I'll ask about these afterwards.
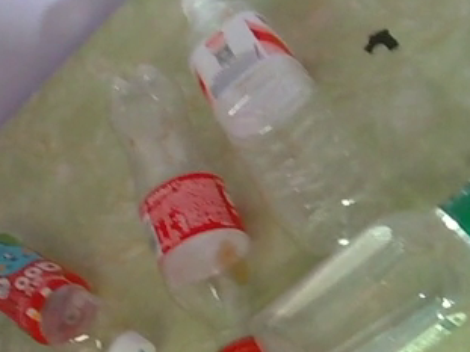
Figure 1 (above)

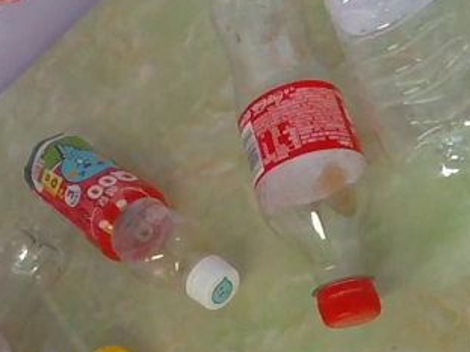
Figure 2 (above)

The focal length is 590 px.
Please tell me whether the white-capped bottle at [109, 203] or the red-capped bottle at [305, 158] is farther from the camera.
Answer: the white-capped bottle
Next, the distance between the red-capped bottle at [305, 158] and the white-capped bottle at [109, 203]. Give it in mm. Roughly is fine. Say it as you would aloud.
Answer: one hundred forty-six millimetres
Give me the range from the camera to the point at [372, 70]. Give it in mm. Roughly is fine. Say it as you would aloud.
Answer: three hundred sixty-one millimetres
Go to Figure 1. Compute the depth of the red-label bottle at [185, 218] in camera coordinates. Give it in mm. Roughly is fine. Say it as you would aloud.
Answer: three hundred sixty-six millimetres
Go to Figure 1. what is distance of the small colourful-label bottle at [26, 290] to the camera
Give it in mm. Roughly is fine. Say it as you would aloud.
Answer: four hundred twenty-two millimetres
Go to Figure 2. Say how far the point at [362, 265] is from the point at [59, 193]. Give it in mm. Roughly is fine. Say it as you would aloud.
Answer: two hundred twenty millimetres
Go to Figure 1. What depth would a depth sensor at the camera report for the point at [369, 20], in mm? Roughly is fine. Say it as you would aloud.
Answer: four hundred sixteen millimetres
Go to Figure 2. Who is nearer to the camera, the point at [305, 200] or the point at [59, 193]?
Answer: the point at [305, 200]
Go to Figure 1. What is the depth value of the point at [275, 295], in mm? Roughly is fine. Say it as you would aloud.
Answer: three hundred eighty-three millimetres
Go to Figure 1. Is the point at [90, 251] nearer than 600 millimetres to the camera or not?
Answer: yes
